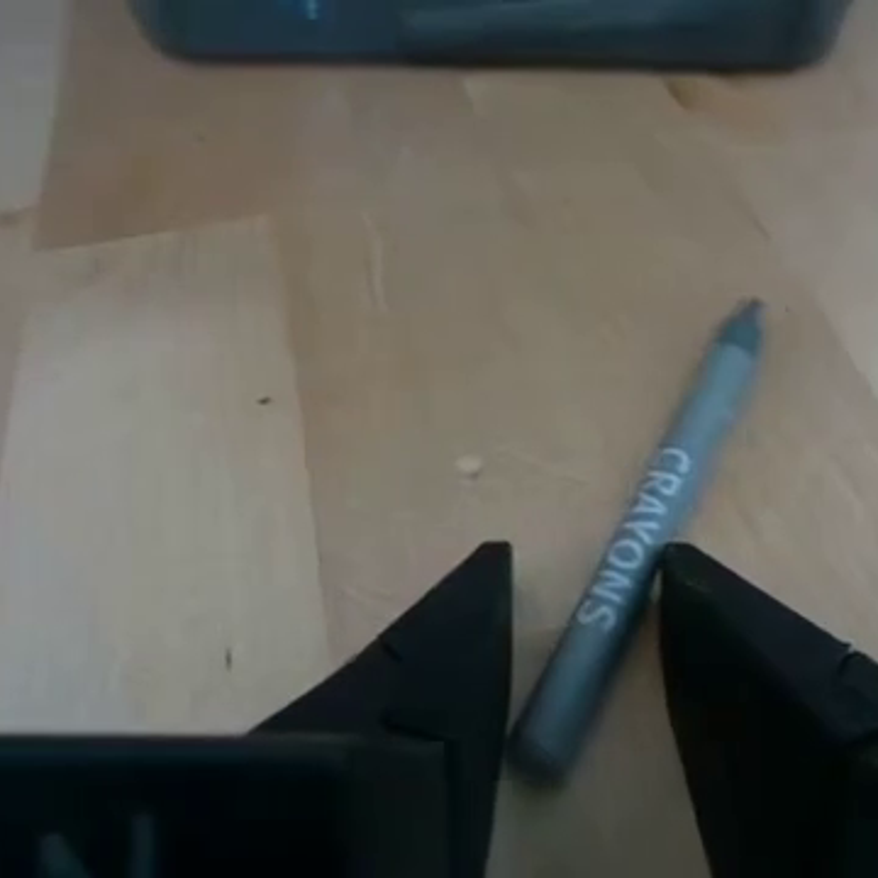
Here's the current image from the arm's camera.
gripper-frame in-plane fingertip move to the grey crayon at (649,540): 0.7cm to the right and 1.0cm up
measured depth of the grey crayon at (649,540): 10.1cm
